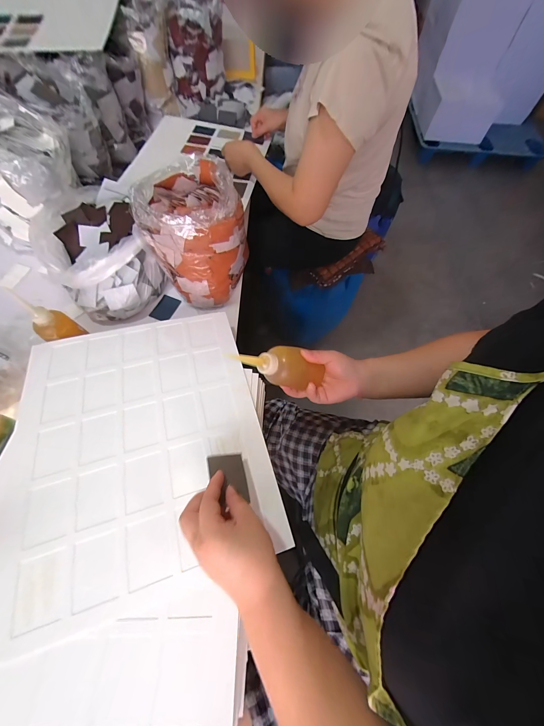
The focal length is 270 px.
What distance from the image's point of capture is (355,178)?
0.654 meters

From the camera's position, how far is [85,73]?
0.695 metres

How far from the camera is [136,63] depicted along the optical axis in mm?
842

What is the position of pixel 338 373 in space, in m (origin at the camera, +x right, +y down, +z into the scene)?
(0.107, 0.017, 0.431)

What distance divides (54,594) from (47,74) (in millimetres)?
1071

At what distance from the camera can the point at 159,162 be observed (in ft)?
2.638

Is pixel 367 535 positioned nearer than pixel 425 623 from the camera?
No

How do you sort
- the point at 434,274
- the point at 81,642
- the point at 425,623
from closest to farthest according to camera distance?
the point at 425,623
the point at 81,642
the point at 434,274

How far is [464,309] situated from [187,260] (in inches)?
65.59

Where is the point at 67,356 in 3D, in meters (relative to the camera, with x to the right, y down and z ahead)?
(-0.361, -0.012, 0.496)

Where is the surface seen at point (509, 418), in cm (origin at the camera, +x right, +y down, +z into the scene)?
(17.5, 4.0, 19.7)

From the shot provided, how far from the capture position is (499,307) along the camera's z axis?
1.518 m

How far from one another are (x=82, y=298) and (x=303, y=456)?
0.562m

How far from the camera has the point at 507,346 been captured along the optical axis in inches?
57.64

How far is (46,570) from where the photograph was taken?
33.7cm

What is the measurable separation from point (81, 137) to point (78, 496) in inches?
31.39

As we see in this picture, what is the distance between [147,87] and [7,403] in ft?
3.576

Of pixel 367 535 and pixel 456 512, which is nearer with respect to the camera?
pixel 456 512

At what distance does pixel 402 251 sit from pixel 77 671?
2162 millimetres

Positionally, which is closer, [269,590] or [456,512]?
[456,512]

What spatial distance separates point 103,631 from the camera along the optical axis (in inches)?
12.33

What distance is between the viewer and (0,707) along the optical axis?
28.6 cm

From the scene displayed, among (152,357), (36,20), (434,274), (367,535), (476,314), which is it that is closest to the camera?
(367,535)
